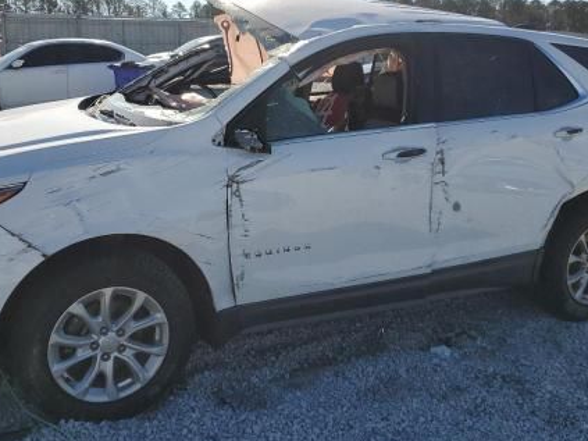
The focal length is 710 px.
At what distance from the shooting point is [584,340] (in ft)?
14.0

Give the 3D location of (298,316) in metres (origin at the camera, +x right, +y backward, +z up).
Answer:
(0.02, -3.52, -0.47)

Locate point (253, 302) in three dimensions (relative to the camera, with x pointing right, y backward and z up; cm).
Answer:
(-19, -339, -39)

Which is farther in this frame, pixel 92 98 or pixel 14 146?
pixel 92 98

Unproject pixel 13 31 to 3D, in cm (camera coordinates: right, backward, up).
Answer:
(-1124, -2758, 757)

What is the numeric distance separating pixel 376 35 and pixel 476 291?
1.53 m

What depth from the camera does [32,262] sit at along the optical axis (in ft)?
9.44

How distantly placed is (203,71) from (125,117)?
4.60 feet

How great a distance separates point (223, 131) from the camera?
10.7ft

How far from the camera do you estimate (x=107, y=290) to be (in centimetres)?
305

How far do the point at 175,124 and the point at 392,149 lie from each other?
1.10 m

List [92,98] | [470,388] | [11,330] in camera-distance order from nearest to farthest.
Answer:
[11,330] → [470,388] → [92,98]

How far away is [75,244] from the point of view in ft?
9.71

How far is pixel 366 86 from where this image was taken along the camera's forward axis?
401cm

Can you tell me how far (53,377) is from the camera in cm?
304

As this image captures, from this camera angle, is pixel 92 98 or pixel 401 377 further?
pixel 92 98

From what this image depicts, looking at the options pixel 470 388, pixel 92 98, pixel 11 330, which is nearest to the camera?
pixel 11 330

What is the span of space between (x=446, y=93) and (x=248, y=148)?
1269 mm

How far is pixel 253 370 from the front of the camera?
3760 millimetres

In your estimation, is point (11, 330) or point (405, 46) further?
point (405, 46)

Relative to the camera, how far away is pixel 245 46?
15.5 ft

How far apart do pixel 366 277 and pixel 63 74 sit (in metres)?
10.9

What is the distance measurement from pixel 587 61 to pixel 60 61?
10.8 metres
